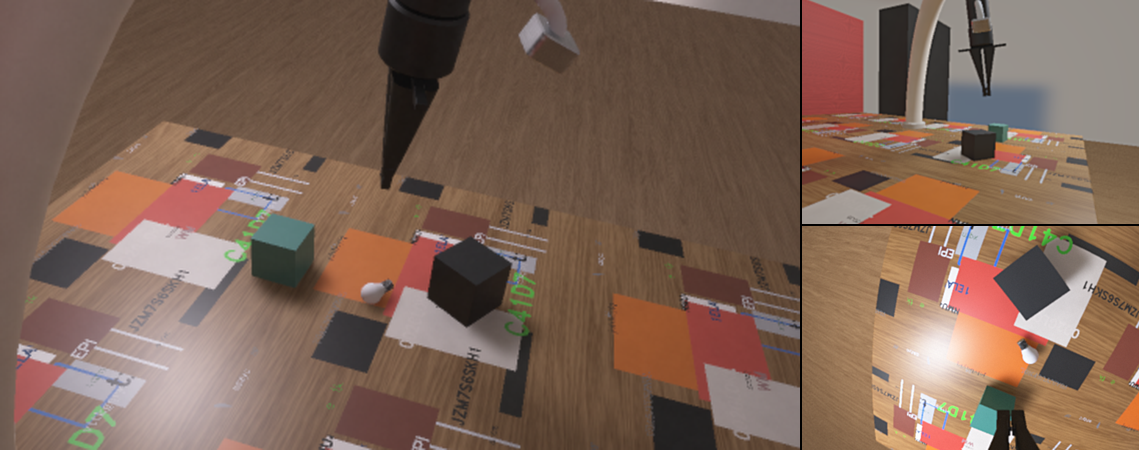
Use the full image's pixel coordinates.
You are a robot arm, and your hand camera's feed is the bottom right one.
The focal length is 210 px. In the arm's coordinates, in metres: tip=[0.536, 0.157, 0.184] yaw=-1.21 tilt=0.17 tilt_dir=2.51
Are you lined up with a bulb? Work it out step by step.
Bulb: at (1028, 351)
Going straight down, the gripper lands at: (1020, 349)
Gap right in the image ≈ 0.011 m
Gap up in the image ≈ 0.006 m
Image right, in the arm's axes = (cos(yaw), sin(yaw)) = (cos(-1.21), sin(-1.21)) = (0.353, -0.936)
Image up, in the arm's axes = (-sin(yaw), cos(yaw)) = (0.936, 0.353)
Move = gap right × image right + gap up × image up = 0.011 × (0.353, -0.936) + 0.006 × (0.936, 0.353) = (0.009, -0.008) m
New position = tip + move = (0.536, 0.157) + (0.009, -0.008) = (0.545, 0.149) m
Length of the move = √(0.009² + (-0.008)²) = 0.012 m
Lined up (within 0.02 m)? 0.012 < 0.02, so yes
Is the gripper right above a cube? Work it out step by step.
Cube: at (989, 409)
Going straight down, the gripper lands at: (1020, 349)
Gap right in the image ≈ -0.035 m
Gap up in the image ≈ -0.069 m
Image right, in the arm's axes = (cos(yaw), sin(yaw)) = (cos(-1.21), sin(-1.21)) = (0.353, -0.936)
Image up, in the arm's axes = (-sin(yaw), cos(yaw)) = (0.936, 0.353)
Move = gap right × image right + gap up × image up = -0.035 × (0.353, -0.936) + (-0.069) × (0.936, 0.353) = (-0.077, 0.008) m
New position = tip + move = (0.536, 0.157) + (-0.077, 0.008) = (0.459, 0.165) m
Length of the move = √((-0.077)² + 0.008²) = 0.077 m
Lined up (within 0.02 m)? 0.077 ≥ 0.02, so no
